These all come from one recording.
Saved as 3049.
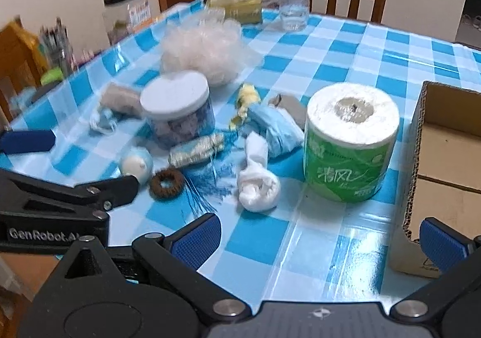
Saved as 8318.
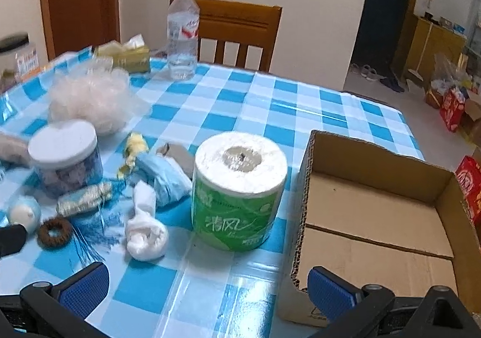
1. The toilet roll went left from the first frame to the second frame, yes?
yes
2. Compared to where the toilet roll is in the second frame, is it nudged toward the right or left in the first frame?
right
